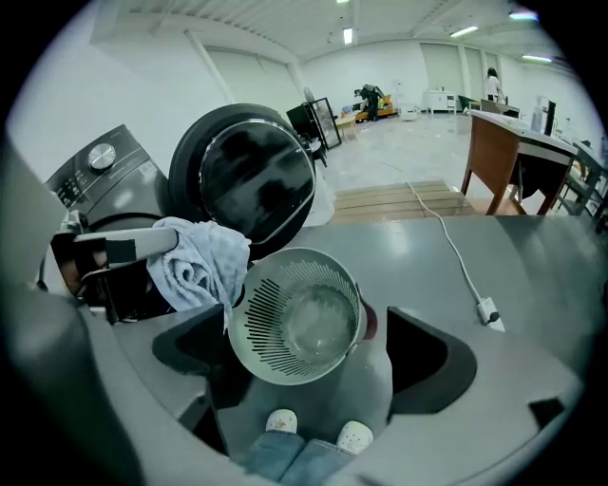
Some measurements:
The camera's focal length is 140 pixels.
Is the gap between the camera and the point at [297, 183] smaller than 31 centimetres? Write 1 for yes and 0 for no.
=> 0
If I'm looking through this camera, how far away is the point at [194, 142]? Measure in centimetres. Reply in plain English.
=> The point at [194, 142] sits 23.1 centimetres from the camera.
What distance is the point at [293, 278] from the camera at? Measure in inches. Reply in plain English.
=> The z-distance from the camera to the point at [293, 278] is 20.2 inches.
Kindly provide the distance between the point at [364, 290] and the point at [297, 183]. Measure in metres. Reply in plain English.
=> The vector from the point at [364, 290] to the point at [297, 183] has a length of 0.465 metres.
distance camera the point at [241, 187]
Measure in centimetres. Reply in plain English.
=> The depth of the point at [241, 187] is 32.2 centimetres.
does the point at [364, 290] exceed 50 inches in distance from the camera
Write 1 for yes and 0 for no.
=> 0
